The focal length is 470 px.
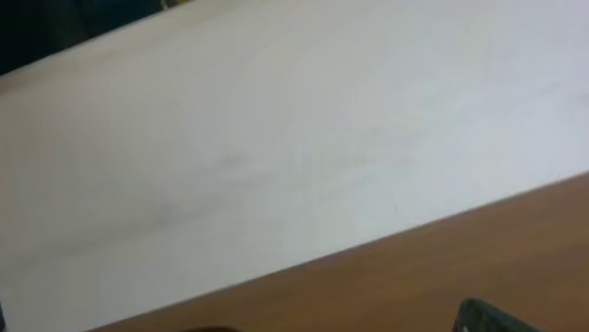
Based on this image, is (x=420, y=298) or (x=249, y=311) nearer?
(x=420, y=298)

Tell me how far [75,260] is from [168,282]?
135 millimetres

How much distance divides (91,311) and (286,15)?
1.629ft

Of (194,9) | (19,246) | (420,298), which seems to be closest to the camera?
(420,298)

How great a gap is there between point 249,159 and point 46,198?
0.286 metres

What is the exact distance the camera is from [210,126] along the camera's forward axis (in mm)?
610

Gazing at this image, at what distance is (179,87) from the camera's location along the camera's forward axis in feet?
1.955

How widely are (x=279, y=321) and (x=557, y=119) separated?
44.4 centimetres

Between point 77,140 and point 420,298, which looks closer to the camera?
point 420,298

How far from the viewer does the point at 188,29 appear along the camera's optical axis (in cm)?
58.4

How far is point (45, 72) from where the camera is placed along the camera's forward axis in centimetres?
58.3

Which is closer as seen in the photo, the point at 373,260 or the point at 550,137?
the point at 373,260

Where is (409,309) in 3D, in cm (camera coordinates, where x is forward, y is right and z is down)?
(49.6, 11.4, 14.6)

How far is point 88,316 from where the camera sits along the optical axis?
0.657 m

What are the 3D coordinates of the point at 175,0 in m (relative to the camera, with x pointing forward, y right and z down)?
(0.621, -0.164, -0.227)

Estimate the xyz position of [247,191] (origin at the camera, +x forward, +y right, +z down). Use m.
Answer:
(0.635, -0.065, 0.034)

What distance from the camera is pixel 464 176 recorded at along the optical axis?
658 millimetres

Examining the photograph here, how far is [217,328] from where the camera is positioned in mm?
563

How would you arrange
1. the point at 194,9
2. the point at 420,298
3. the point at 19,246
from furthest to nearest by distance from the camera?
1. the point at 19,246
2. the point at 194,9
3. the point at 420,298

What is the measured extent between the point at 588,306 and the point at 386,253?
229 mm

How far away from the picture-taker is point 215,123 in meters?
0.610

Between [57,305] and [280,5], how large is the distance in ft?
1.722

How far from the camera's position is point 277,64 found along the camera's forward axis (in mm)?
599
